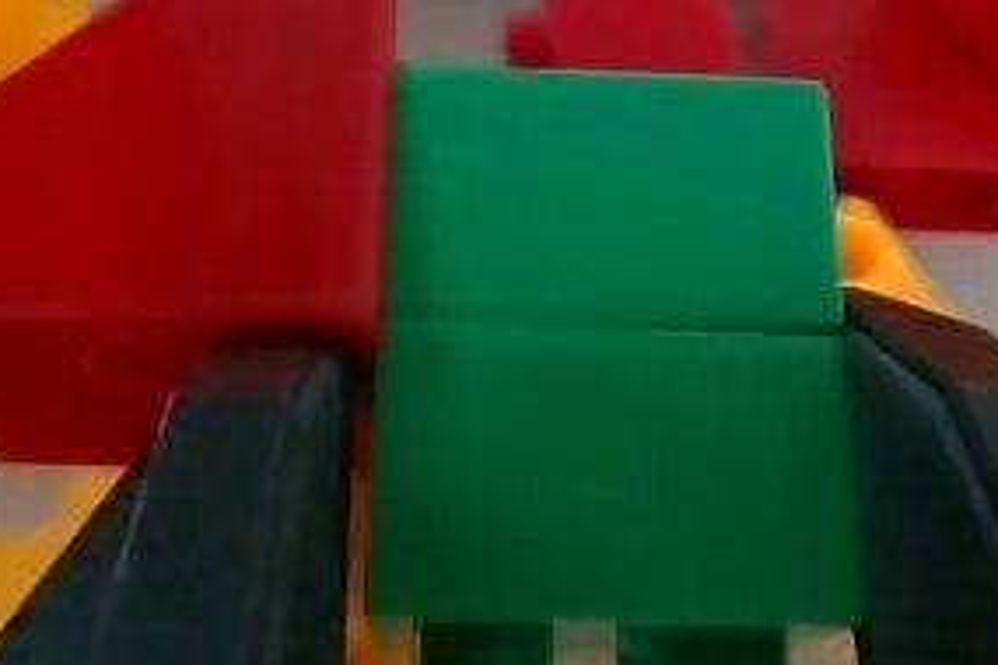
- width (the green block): 1.2 in.
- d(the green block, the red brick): 1.3 in.
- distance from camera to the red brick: 3.6 in.
